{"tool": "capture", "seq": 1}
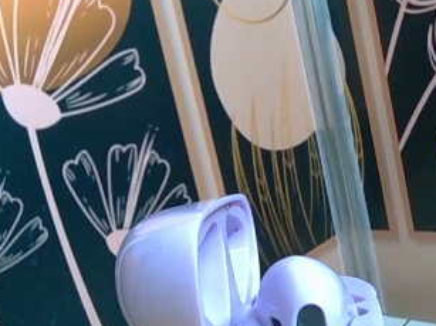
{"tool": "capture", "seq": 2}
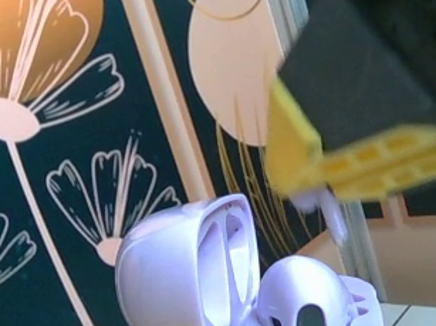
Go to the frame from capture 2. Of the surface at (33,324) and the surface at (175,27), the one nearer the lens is the surface at (33,324).
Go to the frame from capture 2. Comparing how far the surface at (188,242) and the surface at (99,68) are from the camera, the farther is the surface at (99,68).
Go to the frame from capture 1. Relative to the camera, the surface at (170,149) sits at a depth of 0.68 meters.
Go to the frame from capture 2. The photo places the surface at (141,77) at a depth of 0.67 meters.
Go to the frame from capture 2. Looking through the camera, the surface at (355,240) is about 0.88 meters away.
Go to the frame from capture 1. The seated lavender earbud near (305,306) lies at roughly 0.07 meters from the camera.
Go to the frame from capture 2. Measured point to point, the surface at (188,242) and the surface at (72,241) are 0.53 meters apart.
